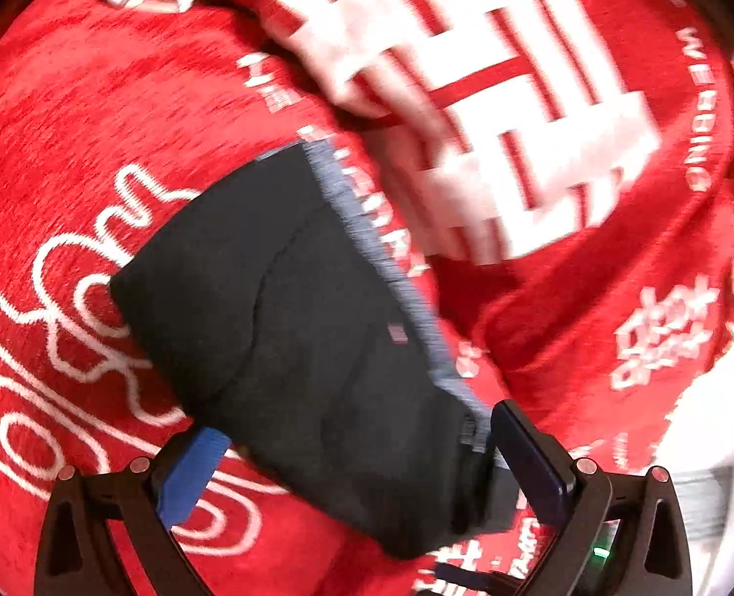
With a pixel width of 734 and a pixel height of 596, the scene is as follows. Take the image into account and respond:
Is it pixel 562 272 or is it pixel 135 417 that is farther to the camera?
pixel 562 272

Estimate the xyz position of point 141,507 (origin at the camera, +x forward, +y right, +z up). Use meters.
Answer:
(0.045, -0.055, -0.050)

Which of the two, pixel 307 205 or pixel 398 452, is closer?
pixel 307 205

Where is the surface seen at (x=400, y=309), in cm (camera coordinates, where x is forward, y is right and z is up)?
(25.4, 2.8, -1.0)

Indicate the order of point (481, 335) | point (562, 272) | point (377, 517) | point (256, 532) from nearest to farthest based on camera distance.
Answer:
1. point (256, 532)
2. point (377, 517)
3. point (562, 272)
4. point (481, 335)

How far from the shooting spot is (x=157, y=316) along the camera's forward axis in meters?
0.118

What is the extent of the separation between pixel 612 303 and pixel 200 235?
0.461m

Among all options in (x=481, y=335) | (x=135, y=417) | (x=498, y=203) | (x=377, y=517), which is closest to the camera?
(x=135, y=417)

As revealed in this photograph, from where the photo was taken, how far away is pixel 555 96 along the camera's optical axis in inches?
7.23

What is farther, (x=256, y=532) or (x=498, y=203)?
(x=498, y=203)

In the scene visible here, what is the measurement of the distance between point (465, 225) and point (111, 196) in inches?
10.75

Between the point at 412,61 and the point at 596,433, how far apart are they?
2.598 ft

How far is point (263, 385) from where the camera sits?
0.500 feet

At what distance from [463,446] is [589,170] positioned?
0.324 metres

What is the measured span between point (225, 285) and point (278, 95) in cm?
17.0

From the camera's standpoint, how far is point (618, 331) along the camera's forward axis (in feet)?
1.114

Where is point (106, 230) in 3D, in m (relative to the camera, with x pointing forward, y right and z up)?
(0.105, -0.127, 0.035)

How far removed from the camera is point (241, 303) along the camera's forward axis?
151mm

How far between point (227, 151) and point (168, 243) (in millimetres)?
84

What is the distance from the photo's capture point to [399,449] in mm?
237

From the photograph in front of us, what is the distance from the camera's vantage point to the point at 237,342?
0.146 m

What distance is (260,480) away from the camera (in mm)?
152

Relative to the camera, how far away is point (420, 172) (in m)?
0.246
